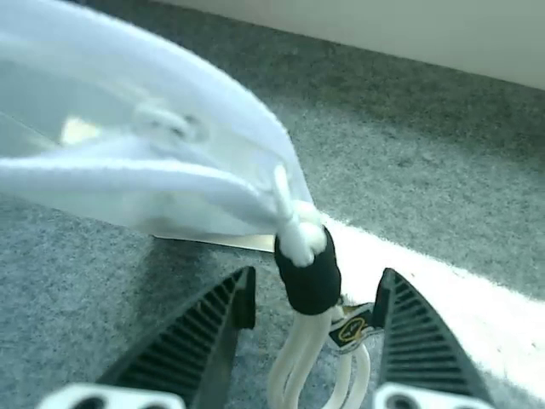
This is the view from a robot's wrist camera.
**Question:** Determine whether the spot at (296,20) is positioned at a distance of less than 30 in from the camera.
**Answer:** yes

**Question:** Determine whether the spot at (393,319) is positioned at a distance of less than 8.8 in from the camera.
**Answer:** yes

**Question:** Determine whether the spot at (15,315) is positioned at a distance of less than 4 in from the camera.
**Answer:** no

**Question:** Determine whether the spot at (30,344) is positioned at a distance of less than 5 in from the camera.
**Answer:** no

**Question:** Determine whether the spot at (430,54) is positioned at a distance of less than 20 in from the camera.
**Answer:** yes

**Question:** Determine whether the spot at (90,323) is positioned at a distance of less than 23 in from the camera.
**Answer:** yes

